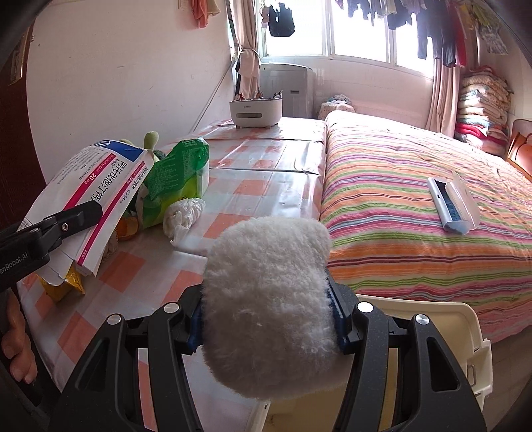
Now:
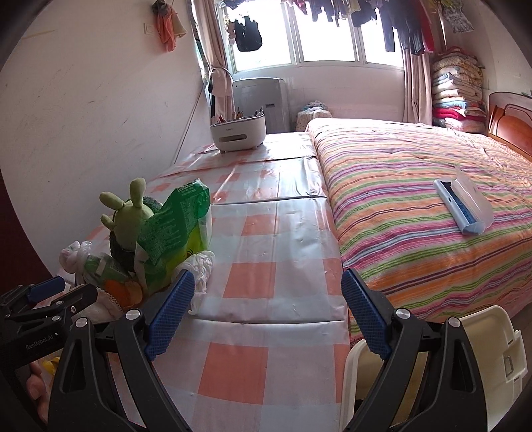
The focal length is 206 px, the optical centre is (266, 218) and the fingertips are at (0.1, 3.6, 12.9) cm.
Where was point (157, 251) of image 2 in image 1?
[156, 189]
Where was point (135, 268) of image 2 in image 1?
[136, 205]
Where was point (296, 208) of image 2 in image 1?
[288, 179]
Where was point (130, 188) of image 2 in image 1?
[144, 139]
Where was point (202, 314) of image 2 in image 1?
[182, 247]
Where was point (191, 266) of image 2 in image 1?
[182, 205]
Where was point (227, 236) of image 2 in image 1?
[221, 193]
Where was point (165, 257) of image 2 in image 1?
[162, 196]
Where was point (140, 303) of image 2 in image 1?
[134, 235]
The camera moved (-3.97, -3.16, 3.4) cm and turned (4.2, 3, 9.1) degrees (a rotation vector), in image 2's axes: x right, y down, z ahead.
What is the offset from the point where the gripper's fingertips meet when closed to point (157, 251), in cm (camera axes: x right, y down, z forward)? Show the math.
Match in image 1: (156, 189)
Lens distortion: too large to triangulate
Estimated depth ≈ 18.9 cm
Right of the camera ≈ -11.4 cm
Down from the camera ≈ 3.4 cm
Offset = (right, down, depth) − fingertips = (-11.4, 3.4, 18.9) − (0.1, 3.6, 12.9) = (-11.5, -0.2, 6.0) cm
Between the fingers? no
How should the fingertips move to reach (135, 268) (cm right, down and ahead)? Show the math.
Match in image 1: (136, 205)
Lens distortion: too large to triangulate
Estimated depth ≈ 21.0 cm
Right of the camera ≈ -16.3 cm
Down from the camera ≈ 6.1 cm
Offset = (right, down, depth) − fingertips = (-16.3, 6.1, 21.0) − (0.1, 3.6, 12.9) = (-16.4, 2.5, 8.1) cm
Between the fingers? no
